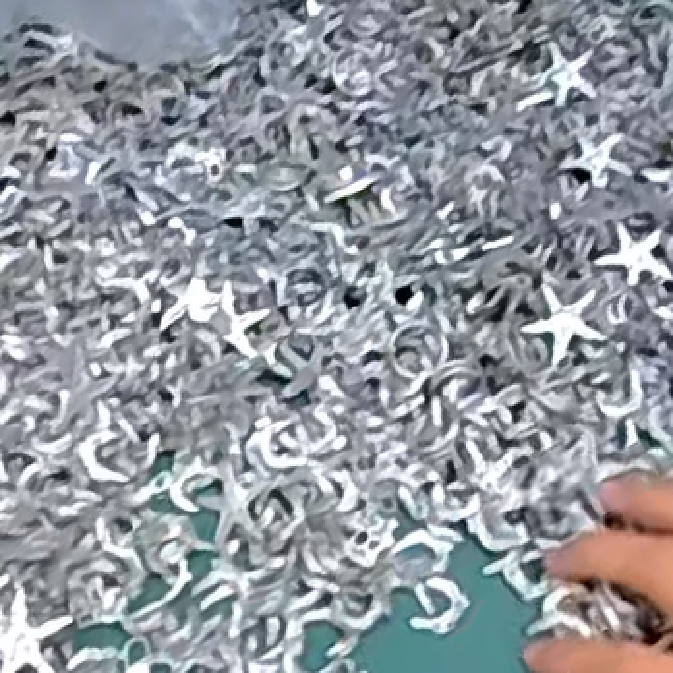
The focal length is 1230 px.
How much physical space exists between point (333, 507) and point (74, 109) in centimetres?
19.7

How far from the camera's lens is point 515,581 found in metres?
0.411

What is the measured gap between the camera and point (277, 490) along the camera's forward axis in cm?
41.5

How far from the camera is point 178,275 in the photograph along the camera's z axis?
0.446 metres

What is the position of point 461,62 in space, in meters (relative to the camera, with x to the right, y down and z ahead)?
(0.054, -0.119, 0.532)

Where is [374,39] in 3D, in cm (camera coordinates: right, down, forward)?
(1.6, -13.1, 53.4)

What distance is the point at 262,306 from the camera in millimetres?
448

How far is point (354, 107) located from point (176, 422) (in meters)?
0.166

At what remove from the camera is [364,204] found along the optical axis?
0.482m

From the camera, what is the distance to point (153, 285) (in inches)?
17.36

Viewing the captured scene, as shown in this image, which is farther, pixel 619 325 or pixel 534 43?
pixel 534 43

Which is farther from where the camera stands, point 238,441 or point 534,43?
point 534,43

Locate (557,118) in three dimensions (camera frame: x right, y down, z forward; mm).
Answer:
(92, -91, 514)

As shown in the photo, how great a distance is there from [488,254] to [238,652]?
0.173 m

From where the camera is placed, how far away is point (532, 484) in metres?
0.420

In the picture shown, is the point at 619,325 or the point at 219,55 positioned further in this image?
the point at 219,55

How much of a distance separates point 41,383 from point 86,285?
0.160 feet

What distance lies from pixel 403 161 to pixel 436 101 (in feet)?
0.124

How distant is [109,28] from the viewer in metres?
0.529

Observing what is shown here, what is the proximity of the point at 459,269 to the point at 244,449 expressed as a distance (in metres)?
0.105

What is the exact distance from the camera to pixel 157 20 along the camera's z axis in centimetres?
52.5
